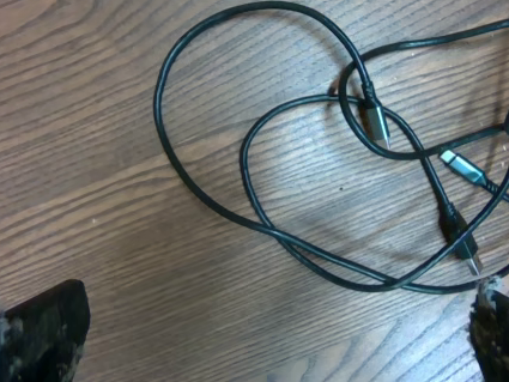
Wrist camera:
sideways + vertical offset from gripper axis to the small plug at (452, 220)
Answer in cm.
10.6 centimetres right / 6.8 centimetres down
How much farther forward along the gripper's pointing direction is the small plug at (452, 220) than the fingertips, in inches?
5.4 inches
